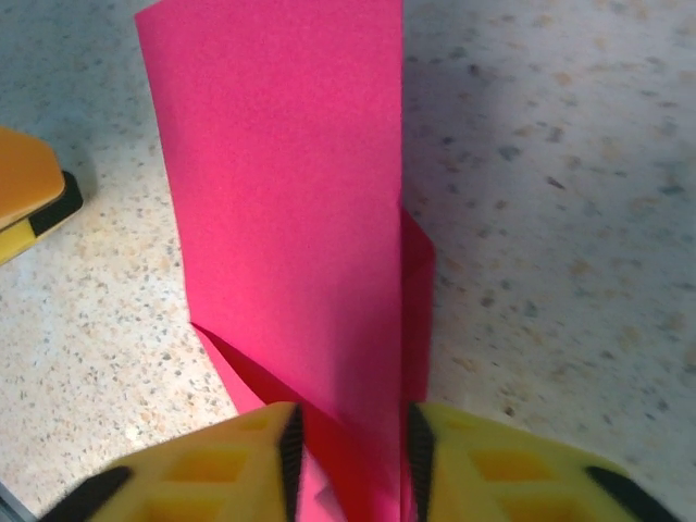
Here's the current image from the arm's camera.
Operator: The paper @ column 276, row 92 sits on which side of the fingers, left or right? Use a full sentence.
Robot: From the hand's current position, the paper @ column 276, row 92 is to the left.
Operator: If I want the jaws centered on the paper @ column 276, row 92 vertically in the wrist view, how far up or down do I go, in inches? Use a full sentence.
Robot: In the gripper's frame, the paper @ column 276, row 92 sits relative to its pointing line, up or down, at 2.5 inches up.
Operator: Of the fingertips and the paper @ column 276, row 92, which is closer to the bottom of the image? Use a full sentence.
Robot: The fingertips are nearer the bottom of the image than the paper @ column 276, row 92.
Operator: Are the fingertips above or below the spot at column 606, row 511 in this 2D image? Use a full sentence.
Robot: In the 2D image, the fingertips are above the spot at column 606, row 511.
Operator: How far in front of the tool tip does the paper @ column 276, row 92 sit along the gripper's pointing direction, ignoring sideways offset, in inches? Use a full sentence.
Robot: The along-axis distance from the fingertips to the paper @ column 276, row 92 works out to 1.7 inches.
